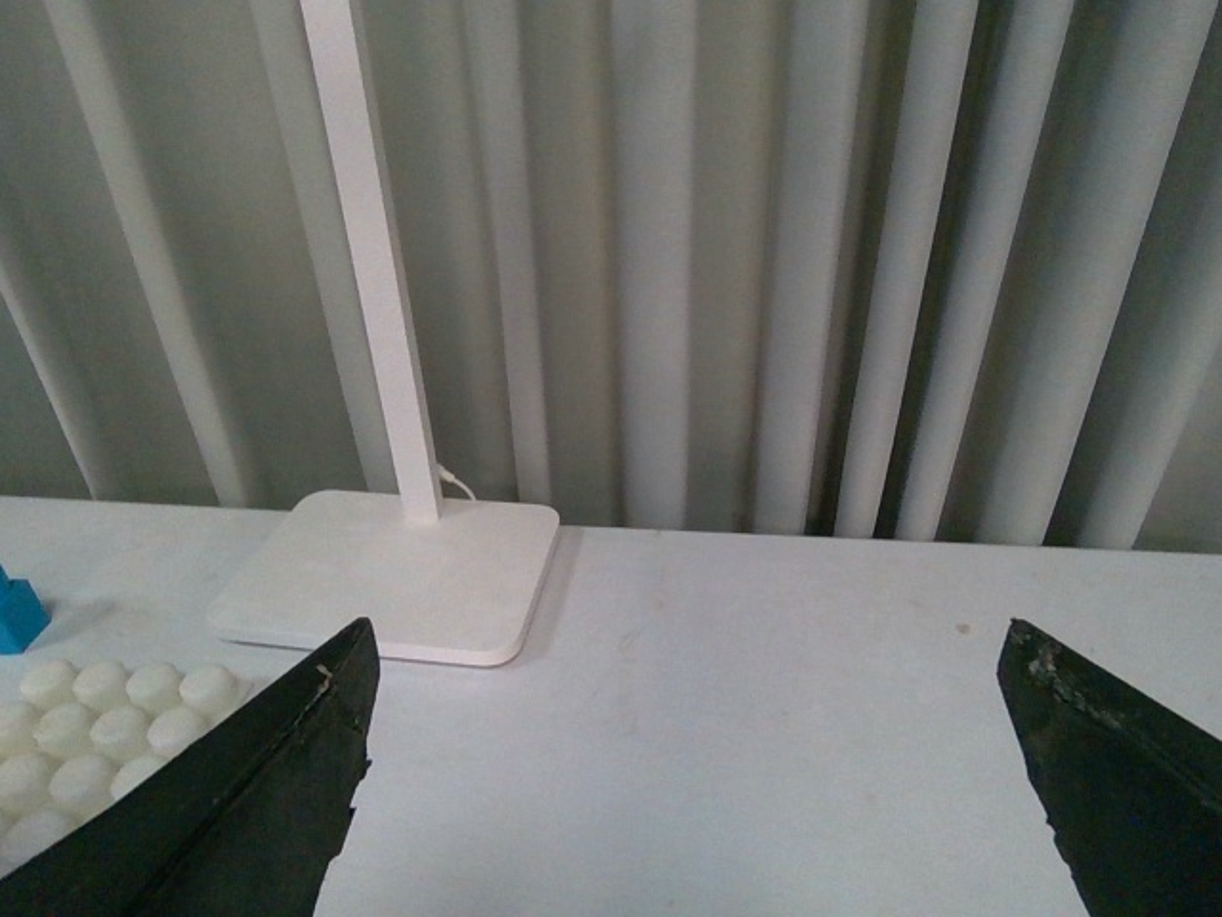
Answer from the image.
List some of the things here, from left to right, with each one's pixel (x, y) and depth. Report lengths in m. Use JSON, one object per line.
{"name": "blue plastic object", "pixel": [23, 618], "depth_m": 0.455}
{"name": "white lamp stand", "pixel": [438, 579], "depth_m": 0.492}

